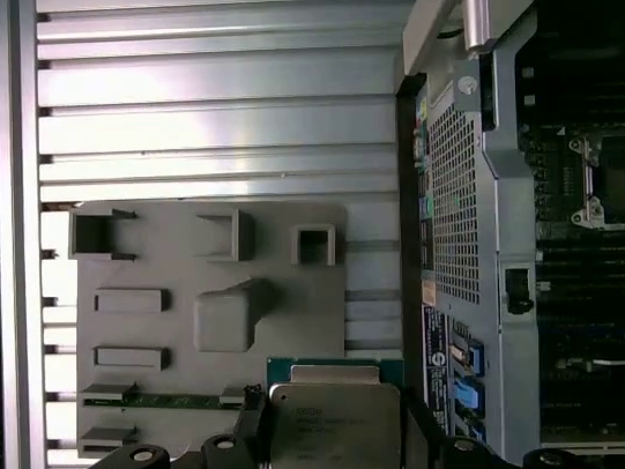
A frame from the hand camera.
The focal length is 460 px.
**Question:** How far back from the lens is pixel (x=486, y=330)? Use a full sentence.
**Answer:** Seen from the camera, pixel (x=486, y=330) lies at a depth of 21.5cm.

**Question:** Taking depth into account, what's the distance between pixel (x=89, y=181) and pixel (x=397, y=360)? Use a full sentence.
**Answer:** The distance separating pixel (x=89, y=181) and pixel (x=397, y=360) is roughly 31.9cm.

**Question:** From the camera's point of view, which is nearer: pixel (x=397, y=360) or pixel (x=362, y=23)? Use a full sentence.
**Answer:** Between pixel (x=362, y=23) and pixel (x=397, y=360), the nearer to the camera turns out to be pixel (x=397, y=360).

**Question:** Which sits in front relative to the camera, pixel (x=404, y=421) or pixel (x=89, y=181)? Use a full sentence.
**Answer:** The nearer to the camera, of pixel (x=404, y=421) and pixel (x=89, y=181), is pixel (x=404, y=421).

